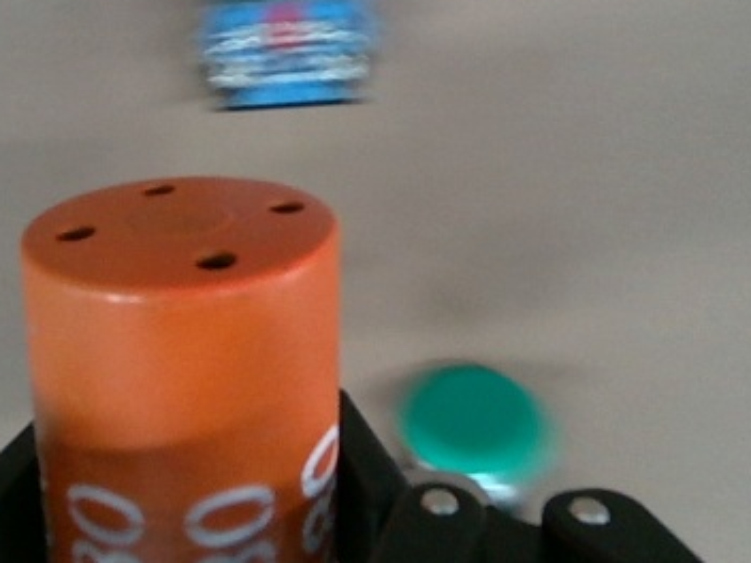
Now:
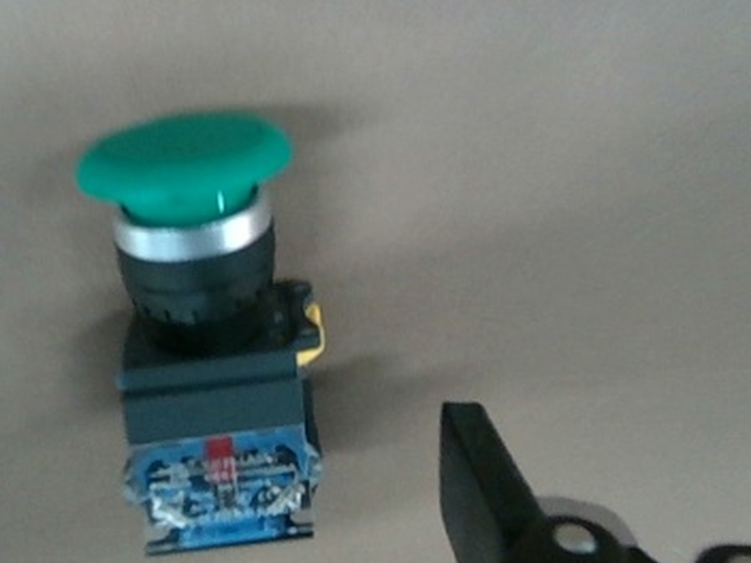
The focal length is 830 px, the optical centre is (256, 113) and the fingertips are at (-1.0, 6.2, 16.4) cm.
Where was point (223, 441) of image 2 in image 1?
[290, 6]
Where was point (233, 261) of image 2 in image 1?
out of view
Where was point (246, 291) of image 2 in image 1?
out of view
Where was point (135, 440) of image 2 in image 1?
[207, 1]
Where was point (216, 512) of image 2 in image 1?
[279, 74]
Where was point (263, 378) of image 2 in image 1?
out of view
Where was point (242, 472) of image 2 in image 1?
[305, 37]
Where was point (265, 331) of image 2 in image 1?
out of view
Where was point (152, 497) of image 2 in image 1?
[221, 57]
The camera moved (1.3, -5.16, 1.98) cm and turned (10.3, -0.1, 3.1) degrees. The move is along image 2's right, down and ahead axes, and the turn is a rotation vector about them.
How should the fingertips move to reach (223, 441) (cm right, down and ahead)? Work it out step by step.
Same point in image 1: (290, 6)
Lens distortion: small
Without the rotation = (290, 6) rotated by (-10.3, 0.1, -3.1) degrees = (289, 154)
Disparity in y = 154 - 441 = -287 px
Pixels from centre = 154 - 113 = 41 px
Depth = (focal length * move down - pixels from centre * move ahead) / disparity = (830 * (-5.16) - 41 * 1.98) / (-287) = (-4282.8 - 81.18) / (-287) = -4363.98 / (-287) = 15.2 cm
Right of the camera = (x - centre x) * depth / focal length = (223 - 256) * 15.2 / 830 = -0.6 cm
Down from the camera = (y - centre y) * depth / focal length = (441 - 113) * 15.2 / 830 = 6.0 cm
Offset = (right, down, depth) - fingertips = (-0.6, 6.0, 15.2) - (-1.0, 6.2, 16.4) = (0.4, -0.2, -1.2) cm
Between the fingers? yes
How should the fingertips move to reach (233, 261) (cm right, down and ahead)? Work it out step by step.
Same point in image 1: out of view, so can't triangulate
Depth ~ 14.6 cm
Right of the camera = (x - centre x) * depth / focal length = (233 - 256) * 14.6 / 830 = -0.4 cm
Down from the camera = (y - centre y) * depth / focal length = (261 - 113) * 14.6 / 830 = 2.6 cm
Offset = (right, down, depth) - fingertips = (-0.4, 2.6, 14.6) - (-1.0, 6.2, 16.4) = (0.6, -3.6, -1.8) cm
Between the fingers? no
